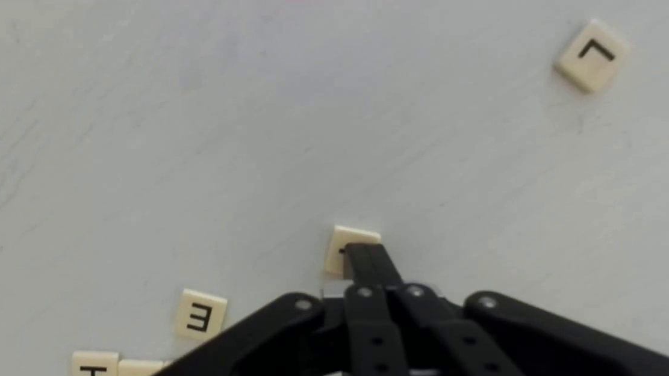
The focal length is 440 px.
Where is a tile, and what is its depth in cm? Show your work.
Pixel: (591, 61)
Edges: (573, 40), (614, 74)
Size in the image = √((614 - 573)² + (74 - 40)²) = 53 px
True size ≈ 1.9 cm
Distance = focal length × true size / size in the image = 440 × 1.9 / 53 = 15.8 cm
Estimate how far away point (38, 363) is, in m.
0.187
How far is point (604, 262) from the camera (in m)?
0.176
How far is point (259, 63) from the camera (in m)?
0.163
